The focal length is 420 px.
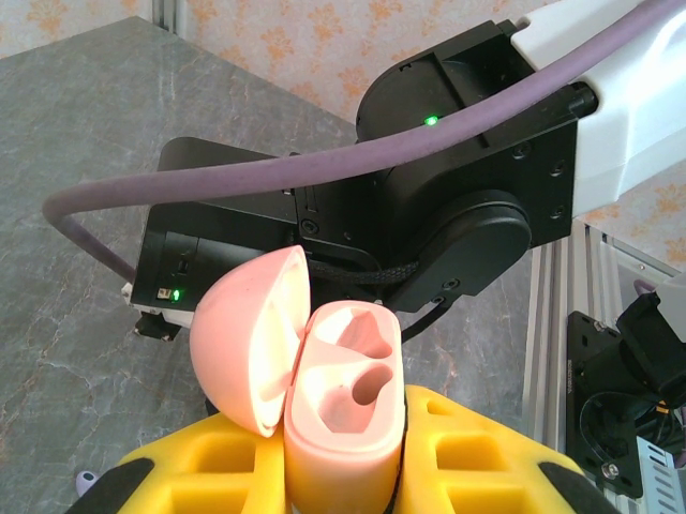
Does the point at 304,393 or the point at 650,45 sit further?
the point at 650,45

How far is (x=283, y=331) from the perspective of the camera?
79 mm

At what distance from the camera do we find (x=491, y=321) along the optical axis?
0.469 meters

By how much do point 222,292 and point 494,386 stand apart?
402 mm

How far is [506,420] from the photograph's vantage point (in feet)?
1.292

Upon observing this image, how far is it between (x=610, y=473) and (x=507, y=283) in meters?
0.220

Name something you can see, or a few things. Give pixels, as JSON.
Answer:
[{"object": "case", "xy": [343, 428]}]

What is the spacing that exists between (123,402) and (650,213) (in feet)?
2.344

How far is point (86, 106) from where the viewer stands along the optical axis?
496 mm

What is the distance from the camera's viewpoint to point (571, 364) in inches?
18.15

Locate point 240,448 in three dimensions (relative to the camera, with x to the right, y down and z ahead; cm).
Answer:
(-1.6, 3.1, 6.9)

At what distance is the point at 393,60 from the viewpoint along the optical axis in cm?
62.4

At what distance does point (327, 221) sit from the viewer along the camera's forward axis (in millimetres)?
161

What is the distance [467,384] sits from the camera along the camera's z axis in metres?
0.406

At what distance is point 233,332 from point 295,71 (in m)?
0.710

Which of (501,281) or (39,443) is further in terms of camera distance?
(501,281)

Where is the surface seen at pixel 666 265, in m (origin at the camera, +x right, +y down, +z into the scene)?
(0.508, 0.011, 0.646)
